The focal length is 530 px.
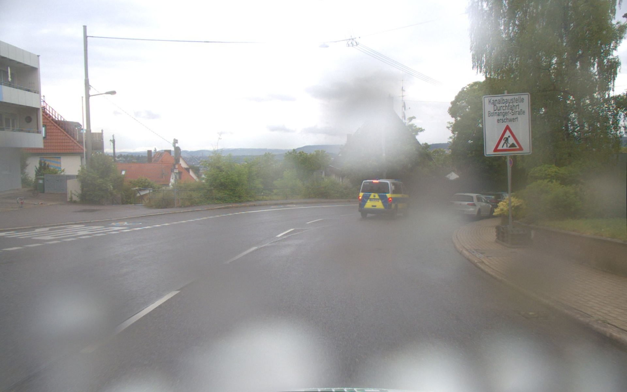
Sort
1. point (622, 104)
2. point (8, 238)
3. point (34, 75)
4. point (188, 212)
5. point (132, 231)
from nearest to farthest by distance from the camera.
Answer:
point (8, 238)
point (132, 231)
point (188, 212)
point (622, 104)
point (34, 75)

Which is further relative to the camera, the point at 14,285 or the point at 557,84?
the point at 557,84

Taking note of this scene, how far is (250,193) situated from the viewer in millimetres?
35258

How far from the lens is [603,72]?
3400cm

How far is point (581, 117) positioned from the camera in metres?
29.5

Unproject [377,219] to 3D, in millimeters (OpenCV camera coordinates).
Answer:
(3039, 1329, 27447)

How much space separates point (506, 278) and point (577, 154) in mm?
23650

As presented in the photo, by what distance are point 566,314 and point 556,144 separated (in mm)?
26690

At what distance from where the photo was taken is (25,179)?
42.7m

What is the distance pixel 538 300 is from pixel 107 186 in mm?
28661

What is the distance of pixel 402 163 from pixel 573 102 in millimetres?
18791

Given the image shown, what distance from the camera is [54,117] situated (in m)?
52.8

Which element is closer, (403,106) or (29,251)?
(29,251)

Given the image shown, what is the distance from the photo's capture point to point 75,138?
5431cm

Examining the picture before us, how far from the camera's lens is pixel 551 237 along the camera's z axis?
12.4 meters

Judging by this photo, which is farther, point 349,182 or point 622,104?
point 349,182

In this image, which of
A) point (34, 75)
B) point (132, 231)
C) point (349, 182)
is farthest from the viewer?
point (349, 182)

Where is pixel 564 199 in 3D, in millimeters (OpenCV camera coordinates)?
(6816, 163, 14646)

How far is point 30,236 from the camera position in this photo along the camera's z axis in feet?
51.6

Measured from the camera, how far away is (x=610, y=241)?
9333 millimetres

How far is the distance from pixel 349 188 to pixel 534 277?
114ft

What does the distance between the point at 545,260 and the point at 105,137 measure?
5725cm

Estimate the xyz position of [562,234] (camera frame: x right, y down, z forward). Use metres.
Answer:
(5.38, 0.88, 11.62)
